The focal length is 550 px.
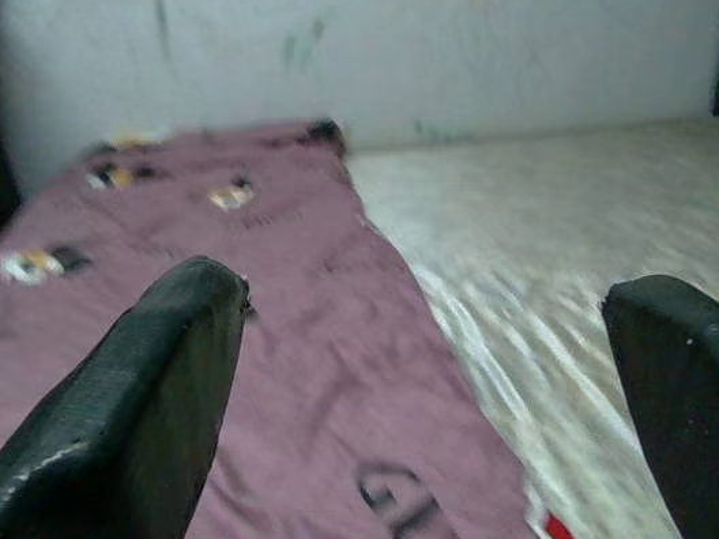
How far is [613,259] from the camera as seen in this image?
0.755 meters

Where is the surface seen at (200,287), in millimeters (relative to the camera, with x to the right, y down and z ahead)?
(-24, 3, 84)

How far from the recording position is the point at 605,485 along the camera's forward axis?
0.410 m

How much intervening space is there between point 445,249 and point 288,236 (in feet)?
0.787

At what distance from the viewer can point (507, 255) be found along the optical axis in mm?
794

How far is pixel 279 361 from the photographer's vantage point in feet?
1.824

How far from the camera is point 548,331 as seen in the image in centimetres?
60.4

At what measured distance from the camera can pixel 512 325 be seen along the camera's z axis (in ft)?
2.039

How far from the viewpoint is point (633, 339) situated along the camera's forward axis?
9.2cm

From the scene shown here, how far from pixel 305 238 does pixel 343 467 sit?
46.9cm

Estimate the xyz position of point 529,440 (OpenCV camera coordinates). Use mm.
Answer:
(140, 142, 458)

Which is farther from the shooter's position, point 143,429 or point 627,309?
point 627,309

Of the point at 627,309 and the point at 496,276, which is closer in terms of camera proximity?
the point at 627,309

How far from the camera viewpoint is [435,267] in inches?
30.47

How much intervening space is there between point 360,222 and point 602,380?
451mm

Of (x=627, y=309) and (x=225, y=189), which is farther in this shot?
(x=225, y=189)

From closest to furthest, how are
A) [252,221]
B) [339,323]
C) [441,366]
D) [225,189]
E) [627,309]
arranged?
1. [627,309]
2. [441,366]
3. [339,323]
4. [252,221]
5. [225,189]

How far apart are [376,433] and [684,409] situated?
38.1 centimetres

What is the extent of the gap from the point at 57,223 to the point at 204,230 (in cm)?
27.9

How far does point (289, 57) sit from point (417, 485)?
1.163m

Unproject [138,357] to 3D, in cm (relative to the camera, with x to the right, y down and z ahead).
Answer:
(-2.6, 1.0, 6.7)

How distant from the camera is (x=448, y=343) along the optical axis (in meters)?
0.600

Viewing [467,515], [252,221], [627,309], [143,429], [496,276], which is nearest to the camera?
[143,429]
